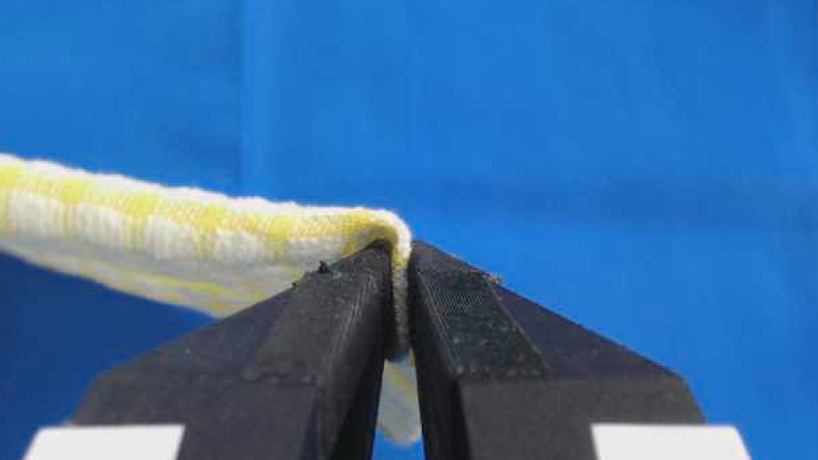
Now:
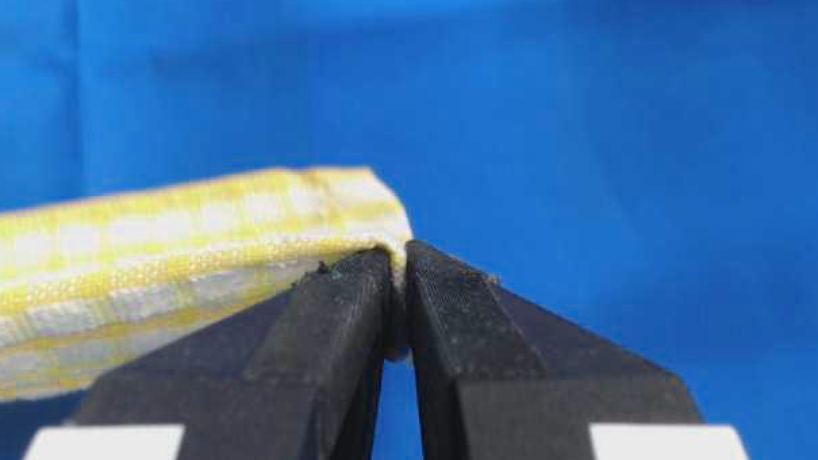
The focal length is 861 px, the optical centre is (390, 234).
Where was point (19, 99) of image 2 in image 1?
out of view
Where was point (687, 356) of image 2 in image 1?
[654, 221]
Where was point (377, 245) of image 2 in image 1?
moved
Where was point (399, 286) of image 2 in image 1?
moved
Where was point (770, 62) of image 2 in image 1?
[755, 31]
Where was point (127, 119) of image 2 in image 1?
out of view
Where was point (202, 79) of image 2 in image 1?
out of view
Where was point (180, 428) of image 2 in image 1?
on the gripper
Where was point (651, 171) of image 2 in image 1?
[654, 92]
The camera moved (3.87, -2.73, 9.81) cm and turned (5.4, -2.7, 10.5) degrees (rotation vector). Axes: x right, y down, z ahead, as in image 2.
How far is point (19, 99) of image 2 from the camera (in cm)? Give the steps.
Same point in image 1: out of view, so can't triangulate
Depth ≈ 27.3 cm
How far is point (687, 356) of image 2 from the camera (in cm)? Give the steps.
Same point in image 1: (654, 221)
Lens distortion: small
With the camera's turn undone = (654, 221) rotated by (-5.4, 2.7, -10.5) degrees = (700, 250)
Disparity in y = 250 - 356 = -106 px
Pixels from centre = 250 - 234 = 16 px
Depth = (focal length · move down - pixels from centre · move ahead) / disparity = (861 · (-2.73) - 16 · 9.81) / (-106) = (-2350.53 - 156.96) / (-106) = -2507.49 / (-106) = 23.7 cm
